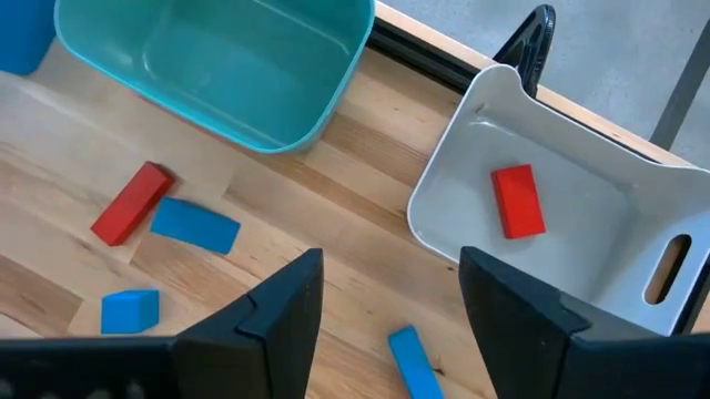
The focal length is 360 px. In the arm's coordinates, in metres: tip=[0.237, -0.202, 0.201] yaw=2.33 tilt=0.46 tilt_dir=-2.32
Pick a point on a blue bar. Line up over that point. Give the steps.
Blue bar: at (195, 225)
Spot straight below the gripper: (379, 245)
Offset right in the picture ~ -0.157 m
Offset up in the picture ~ 0.016 m
Picture right, in the arm's axes = (cos(yaw), sin(yaw)) = (cos(2.33), sin(2.33)) = (-0.688, 0.725)
Picture up, in the arm's axes = (-sin(yaw), cos(yaw)) = (-0.725, -0.688)
Move = offset right * picture right + offset up * picture up = -0.157 * (-0.688, 0.725) + 0.016 * (-0.725, -0.688) = (0.096, -0.125) m
Goal = tip + move = (0.237, -0.202) + (0.096, -0.125) = (0.333, -0.327) m
Length of the move = sqrt(0.096**2 + (-0.125)**2) = 0.158 m
Lined up before the move (within 0.02 m)? 0.158 >= 0.02, so no
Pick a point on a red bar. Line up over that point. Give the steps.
Red bar: at (131, 204)
Spot straight below the gripper: (379, 245)
Offset right in the picture ~ -0.211 m
Offset up in the picture ~ 0.033 m
Picture right, in the arm's axes = (cos(yaw), sin(yaw)) = (cos(2.33), sin(2.33)) = (-0.688, 0.725)
Picture up, in the arm's axes = (-sin(yaw), cos(yaw)) = (-0.725, -0.688)
Move = offset right * picture right + offset up * picture up = -0.211 * (-0.688, 0.725) + 0.033 * (-0.725, -0.688) = (0.121, -0.176) m
Goal = tip + move = (0.237, -0.202) + (0.121, -0.176) = (0.358, -0.378) m
Length of the move = sqrt(0.121**2 + (-0.176)**2) = 0.214 m
Lined up before the move (within 0.02 m)? 0.214 >= 0.02, so no
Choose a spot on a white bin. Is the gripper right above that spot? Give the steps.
White bin: at (577, 222)
Spot straight below the gripper: (379, 245)
Offset right in the picture ~ 0.178 m
Offset up in the picture ~ 0.022 m
Picture right, in the arm's axes = (cos(yaw), sin(yaw)) = (cos(2.33), sin(2.33)) = (-0.688, 0.725)
Picture up, in the arm's axes = (-sin(yaw), cos(yaw)) = (-0.725, -0.688)
Move = offset right * picture right + offset up * picture up = 0.178 * (-0.688, 0.725) + 0.022 * (-0.725, -0.688) = (-0.138, 0.114) m
Goal = tip + move = (0.237, -0.202) + (-0.138, 0.114) = (0.099, -0.088) m
Length of the move = sqrt((-0.138)**2 + 0.114**2) = 0.179 m
Lined up (within 0.02 m)? 0.179 >= 0.02, so no
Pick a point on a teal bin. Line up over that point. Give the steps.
Teal bin: at (222, 67)
Spot straight below the gripper: (379, 245)
Offset right in the picture ~ -0.144 m
Offset up in the picture ~ 0.161 m
Picture right, in the arm's axes = (cos(yaw), sin(yaw)) = (cos(2.33), sin(2.33)) = (-0.688, 0.725)
Picture up, in the arm's axes = (-sin(yaw), cos(yaw)) = (-0.725, -0.688)
Move = offset right * picture right + offset up * picture up = -0.144 * (-0.688, 0.725) + 0.161 * (-0.725, -0.688) = (-0.018, -0.215) m
Goal = tip + move = (0.237, -0.202) + (-0.018, -0.215) = (0.219, -0.417) m
Length of the move = sqrt((-0.018)**2 + (-0.215)**2) = 0.216 m
Lined up before the move (within 0.02 m)? 0.216 >= 0.02, so no
